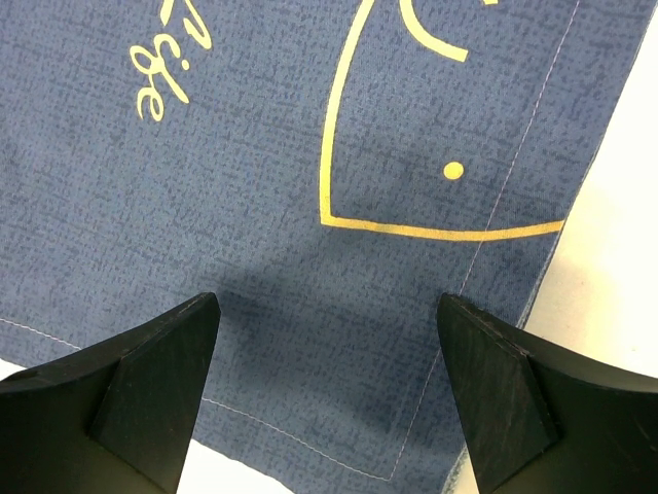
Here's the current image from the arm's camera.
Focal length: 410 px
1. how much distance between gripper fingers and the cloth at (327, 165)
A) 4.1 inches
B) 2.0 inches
B
